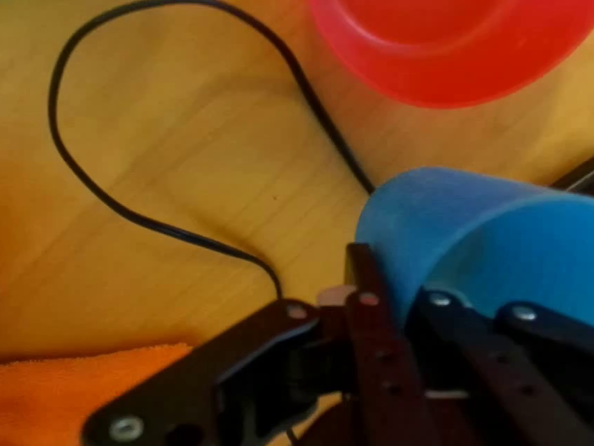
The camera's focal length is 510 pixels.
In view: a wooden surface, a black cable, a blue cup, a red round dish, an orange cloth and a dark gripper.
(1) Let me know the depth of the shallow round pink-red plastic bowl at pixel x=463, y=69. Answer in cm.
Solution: 21.4
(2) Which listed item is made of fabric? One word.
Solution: Cloth
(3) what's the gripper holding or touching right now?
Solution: a blue cup
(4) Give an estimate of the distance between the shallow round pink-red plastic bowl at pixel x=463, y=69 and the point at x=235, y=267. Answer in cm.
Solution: 14.1
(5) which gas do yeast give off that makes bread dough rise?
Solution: carbon dioxide
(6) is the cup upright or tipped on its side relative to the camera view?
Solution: tipped on its side
